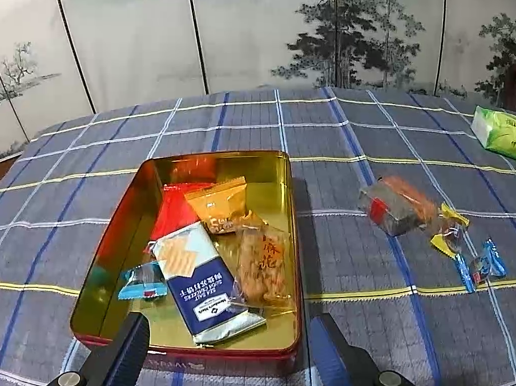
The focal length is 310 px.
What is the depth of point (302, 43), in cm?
92.4
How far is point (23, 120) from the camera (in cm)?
120.7
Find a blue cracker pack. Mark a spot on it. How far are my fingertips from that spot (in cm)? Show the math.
Where the fingertips would meet: at (229, 319), depth ≈ 13.1 cm
Blue cracker pack: at (199, 279), depth ≈ 26.6 cm
Forward = object depth − fingertip depth = 26.6 − 13.1 = 13.5 cm
Right of the fingertips ≈ -2.6 cm
Down from the fingertips ≈ 0.0 cm
Straight-line distance = √(forward² + right² + down²) = √(13.5² + (-2.6)² + 0.0²) = 13.7 cm
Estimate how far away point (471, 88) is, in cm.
96.6
